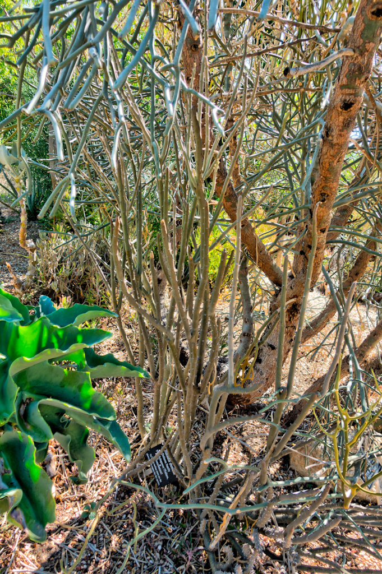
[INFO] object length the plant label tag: 86 mm.
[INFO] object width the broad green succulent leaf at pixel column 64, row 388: 114 mm.
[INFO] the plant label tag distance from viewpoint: 920 mm.
